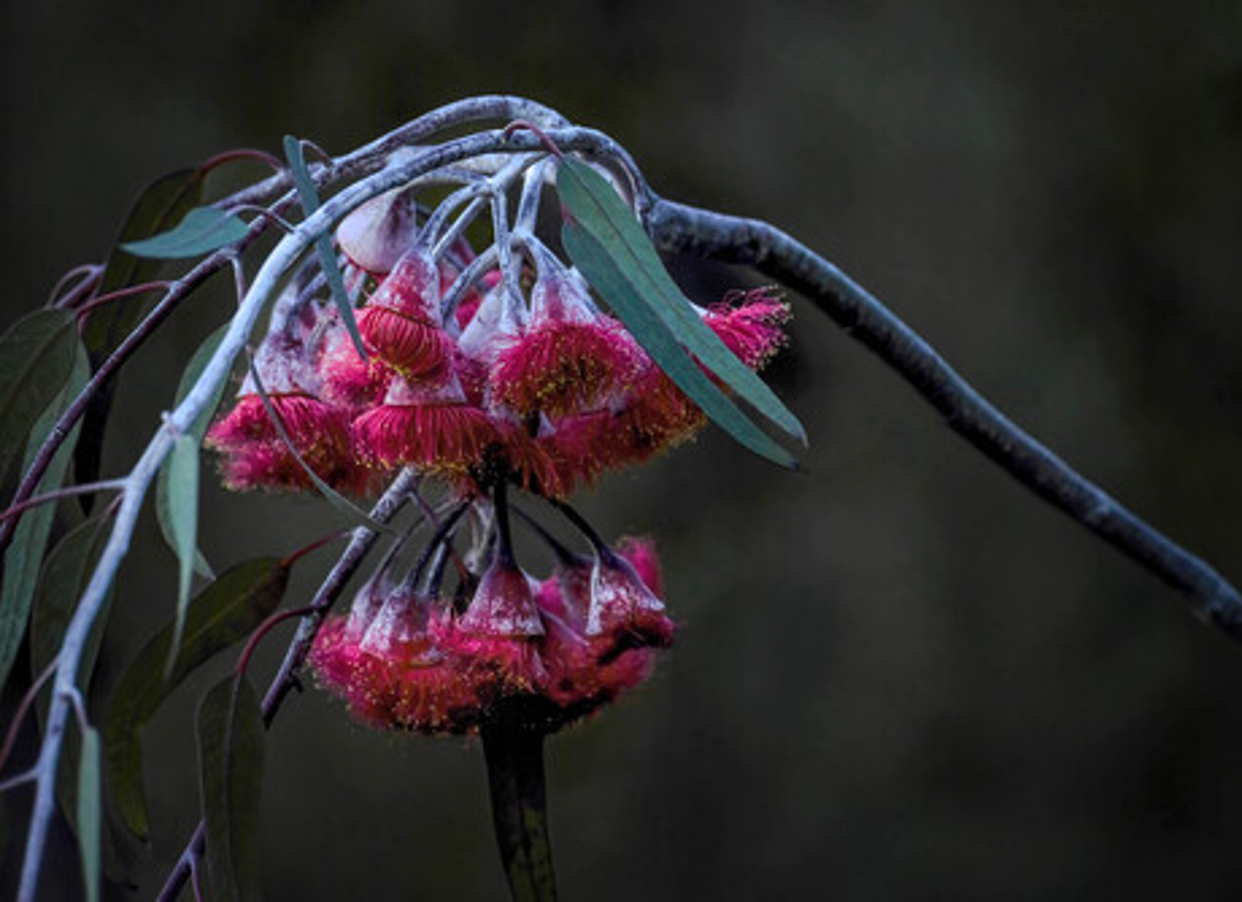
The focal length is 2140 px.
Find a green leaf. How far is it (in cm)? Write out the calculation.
Location: (130, 309)
Endpoints: (85, 509), (171, 174)
Apparent size = sqrt((171 - 85)^2 + (509 - 174)^2) = 346 px
Physical size: about 8.6 cm
Distance from the camera = focal length * physical size / apparent size = 2140 * 8.6 / 346 = 53.2 cm
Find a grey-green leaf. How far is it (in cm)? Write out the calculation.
Location: (660, 284)
Endpoints: (560, 168), (803, 441)
Apparent size = sqrt((803 - 560)^2 + (441 - 168)^2) = 365 px
Physical size: about 7.6 cm
Distance from the camera = focal length * physical size / apparent size = 2140 * 7.6 / 365 = 44.6 cm
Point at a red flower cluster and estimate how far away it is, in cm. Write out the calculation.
Location: (463, 384)
Endpoints: (209, 433), (781, 341)
Apparent size = sqrt((781 - 209)^2 + (433 - 341)^2) = 579 px
Physical size: about 12.7 cm
Distance from the camera = focal length * physical size / apparent size = 2140 * 12.7 / 579 = 46.9 cm
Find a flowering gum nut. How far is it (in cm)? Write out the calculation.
Location: (379, 230)
Endpoints: (355, 260), (411, 195)
Apparent size = sqrt((411 - 355)^2 + (260 - 195)^2) = 86 px
Physical size: about 2.0 cm
Distance from the camera = focal length * physical size / apparent size = 2140 * 2.0 / 86 = 49.8 cm
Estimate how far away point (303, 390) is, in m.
0.483
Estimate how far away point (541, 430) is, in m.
0.473
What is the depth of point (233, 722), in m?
0.462
